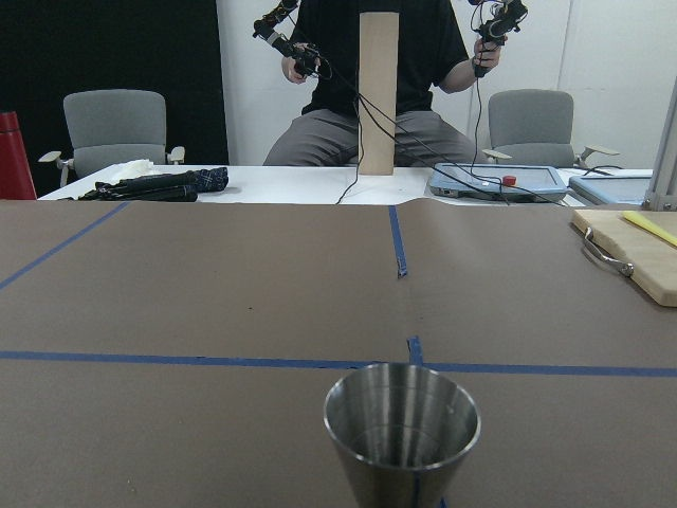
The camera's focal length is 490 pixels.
From the lens, pixel (196, 425) is about 31.3 cm away.
From the camera's viewpoint, the farther of pixel (50, 393) and pixel (94, 319) is pixel (94, 319).
In camera coordinates, pixel (555, 296) has a depth of 46.8 cm.
In this image, pixel (595, 197) is behind pixel (69, 468) by roughly 76.8 cm.
Pixel (343, 410) appears at a camera distance of 16.7 cm.
